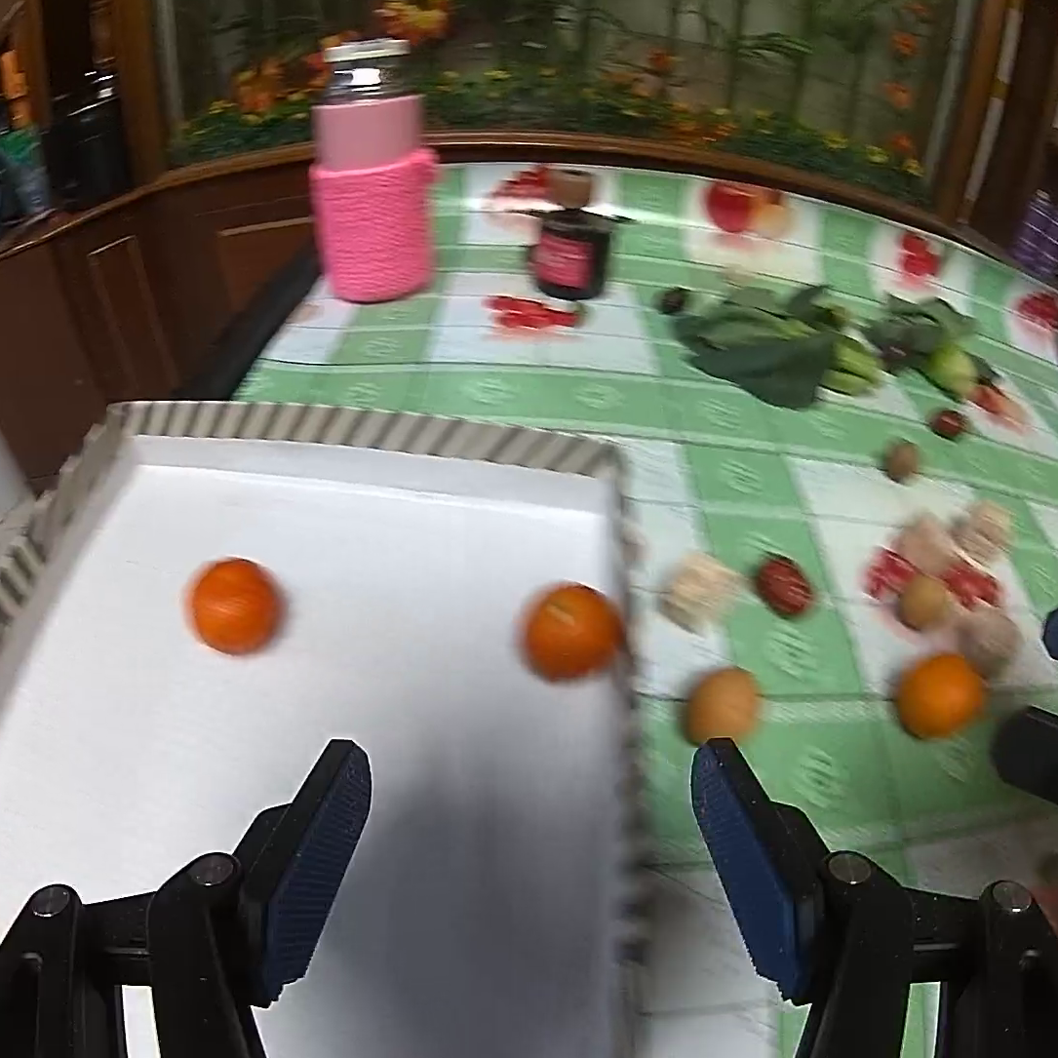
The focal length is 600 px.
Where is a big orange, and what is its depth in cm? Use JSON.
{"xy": [571, 632], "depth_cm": 18.0}
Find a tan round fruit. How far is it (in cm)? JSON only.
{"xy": [724, 702], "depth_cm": 17.8}
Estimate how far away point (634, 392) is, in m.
0.314
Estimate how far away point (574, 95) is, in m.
0.898
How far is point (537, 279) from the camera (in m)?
0.385
